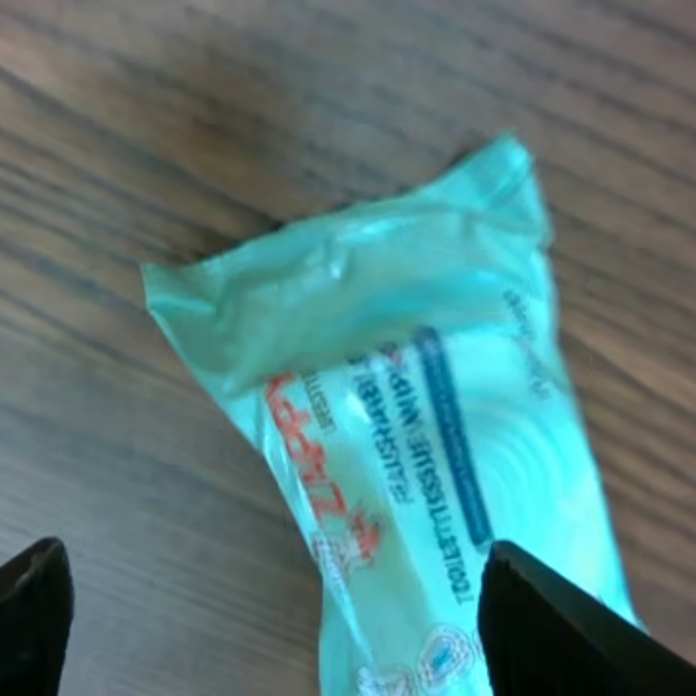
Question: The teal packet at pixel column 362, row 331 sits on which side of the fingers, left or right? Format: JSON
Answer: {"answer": "right"}

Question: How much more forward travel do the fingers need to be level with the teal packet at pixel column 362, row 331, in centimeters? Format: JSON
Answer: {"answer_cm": 4.7}

